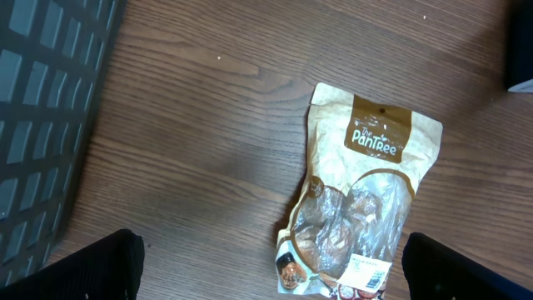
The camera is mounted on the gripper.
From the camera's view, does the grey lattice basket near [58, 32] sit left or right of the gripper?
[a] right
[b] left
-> [b] left
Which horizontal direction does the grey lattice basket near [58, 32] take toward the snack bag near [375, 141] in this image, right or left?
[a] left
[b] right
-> [b] right
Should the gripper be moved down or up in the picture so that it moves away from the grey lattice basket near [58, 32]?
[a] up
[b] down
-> [b] down
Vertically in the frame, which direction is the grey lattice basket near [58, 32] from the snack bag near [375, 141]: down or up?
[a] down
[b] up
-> [b] up
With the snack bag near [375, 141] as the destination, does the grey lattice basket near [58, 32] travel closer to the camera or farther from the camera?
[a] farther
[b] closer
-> [a] farther
